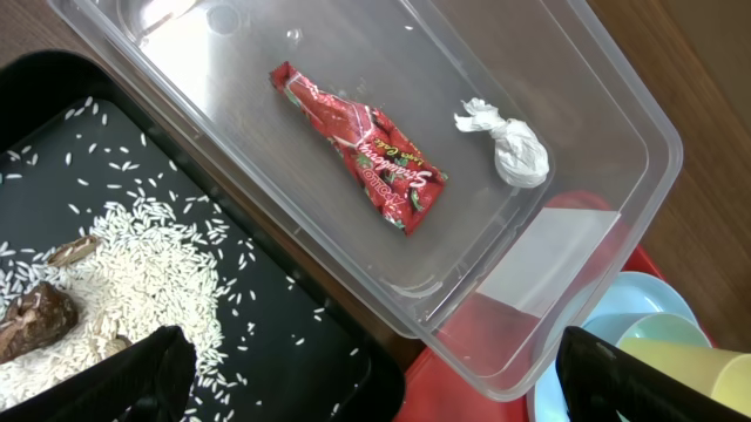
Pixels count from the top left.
The gripper's remaining advance to be level with the white tissue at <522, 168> is 19 centimeters.
From the hand's current position, the red snack wrapper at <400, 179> is to the right.
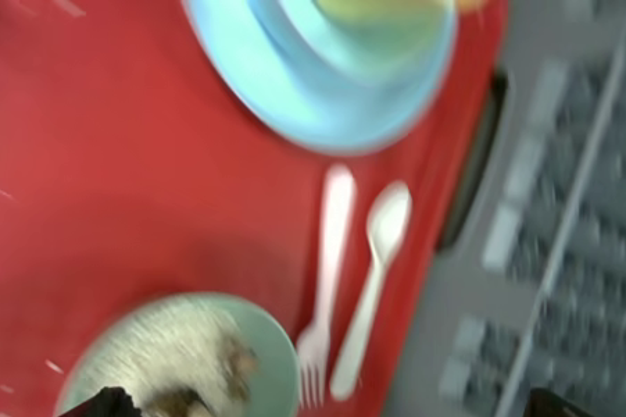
The gripper's remaining advance to be level with the white spoon at <390, 210> is 23 centimeters.
From the hand's current position, the white spoon at <390, 210> is to the right.
